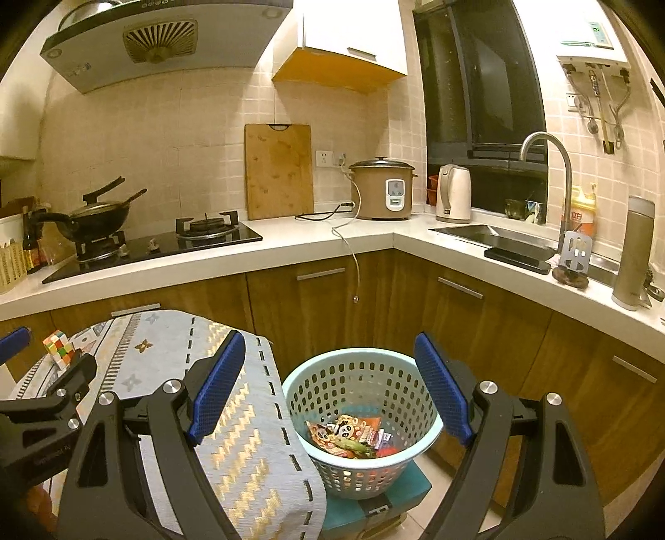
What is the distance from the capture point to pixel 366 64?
2.637 feet

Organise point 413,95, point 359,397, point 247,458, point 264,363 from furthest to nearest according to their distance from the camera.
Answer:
1. point 413,95
2. point 359,397
3. point 264,363
4. point 247,458

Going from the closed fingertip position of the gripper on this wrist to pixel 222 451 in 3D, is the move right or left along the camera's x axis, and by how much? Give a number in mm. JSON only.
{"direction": "left", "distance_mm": 118}

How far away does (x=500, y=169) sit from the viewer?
91.6 cm

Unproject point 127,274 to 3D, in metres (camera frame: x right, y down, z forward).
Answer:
(-0.456, 0.009, 0.440)

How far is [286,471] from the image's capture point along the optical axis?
203 mm

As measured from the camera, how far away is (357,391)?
1.647 ft

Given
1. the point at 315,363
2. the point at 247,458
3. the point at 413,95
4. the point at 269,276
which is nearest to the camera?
the point at 247,458

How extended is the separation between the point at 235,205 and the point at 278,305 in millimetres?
620

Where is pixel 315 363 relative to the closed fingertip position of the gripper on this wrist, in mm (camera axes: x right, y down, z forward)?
(-31, 139, 329)

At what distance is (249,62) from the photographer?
32.21 inches

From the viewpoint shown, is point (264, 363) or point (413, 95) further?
point (413, 95)

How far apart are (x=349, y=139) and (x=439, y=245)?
0.887 metres

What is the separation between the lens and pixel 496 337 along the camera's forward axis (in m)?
0.495

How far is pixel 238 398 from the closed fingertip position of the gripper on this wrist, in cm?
23.5

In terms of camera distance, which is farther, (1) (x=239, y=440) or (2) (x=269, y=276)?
(2) (x=269, y=276)

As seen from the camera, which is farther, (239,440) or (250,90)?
(250,90)

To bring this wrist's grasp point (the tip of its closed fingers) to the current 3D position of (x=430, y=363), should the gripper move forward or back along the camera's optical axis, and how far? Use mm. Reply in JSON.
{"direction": "back", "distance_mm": 36}

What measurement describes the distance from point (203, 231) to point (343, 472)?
759 millimetres

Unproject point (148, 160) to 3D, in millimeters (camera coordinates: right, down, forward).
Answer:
(-781, -466, 810)

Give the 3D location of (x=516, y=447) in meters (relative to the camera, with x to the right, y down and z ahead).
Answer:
(0.488, 0.469, 0.413)

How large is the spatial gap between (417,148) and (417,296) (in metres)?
0.888

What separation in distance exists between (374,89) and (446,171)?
2.143ft

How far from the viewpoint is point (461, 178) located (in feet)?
2.921

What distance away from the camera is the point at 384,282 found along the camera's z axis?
81.4 cm

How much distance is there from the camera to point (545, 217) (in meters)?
0.742

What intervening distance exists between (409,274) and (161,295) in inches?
26.75
